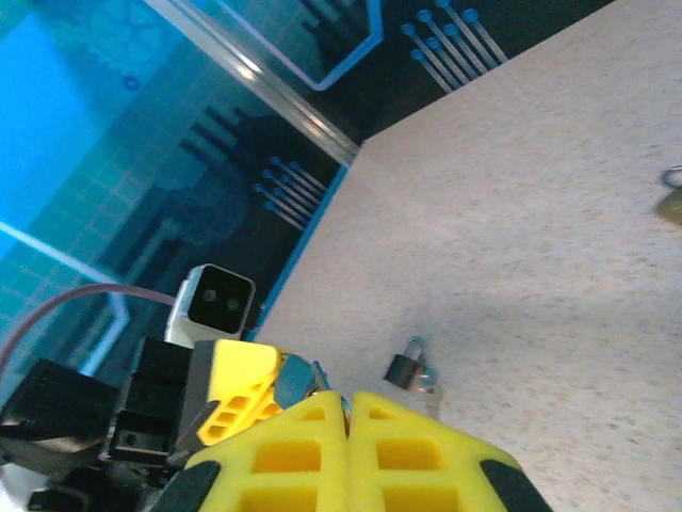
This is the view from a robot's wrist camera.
Q1. How long is the small padlock @ [408, 365], as best you can tell?
A1. 45 millimeters.

Q2. The small padlock @ [408, 365]: how wide?
A2. 28 millimeters.

Q3. Estimate the camera's range to the small padlock @ [408, 365].
A3. 385 millimeters.

